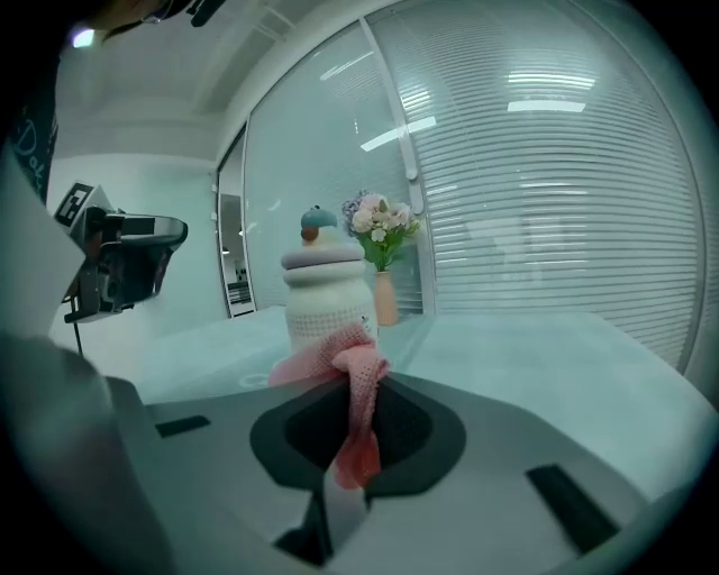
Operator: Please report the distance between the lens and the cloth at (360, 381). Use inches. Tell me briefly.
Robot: 3.5 in.
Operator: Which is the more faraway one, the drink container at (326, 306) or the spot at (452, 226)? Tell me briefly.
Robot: The spot at (452, 226), by depth.
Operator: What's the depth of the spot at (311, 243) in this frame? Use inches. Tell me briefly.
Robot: 4.7 in.
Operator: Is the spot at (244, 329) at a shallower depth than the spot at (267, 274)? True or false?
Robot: True.
